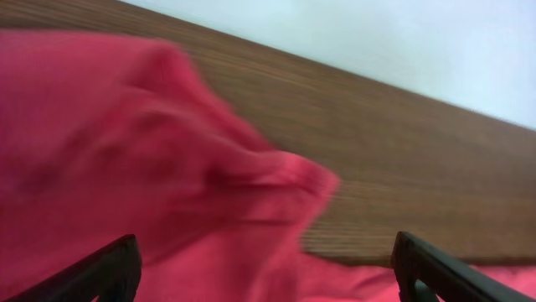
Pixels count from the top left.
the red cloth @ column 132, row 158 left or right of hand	left
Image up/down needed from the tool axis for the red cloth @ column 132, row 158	up
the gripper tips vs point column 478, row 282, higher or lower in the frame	higher
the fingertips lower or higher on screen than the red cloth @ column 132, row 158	lower
